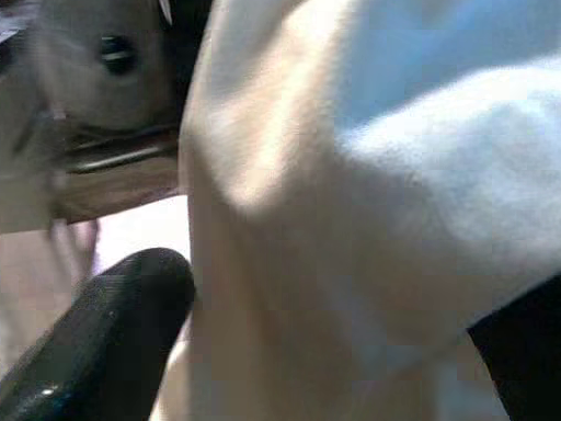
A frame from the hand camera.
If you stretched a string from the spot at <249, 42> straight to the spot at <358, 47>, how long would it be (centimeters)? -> 2.4
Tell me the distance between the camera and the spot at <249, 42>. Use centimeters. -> 8.2
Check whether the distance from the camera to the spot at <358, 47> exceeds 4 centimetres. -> Yes.
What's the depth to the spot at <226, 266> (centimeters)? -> 9.5
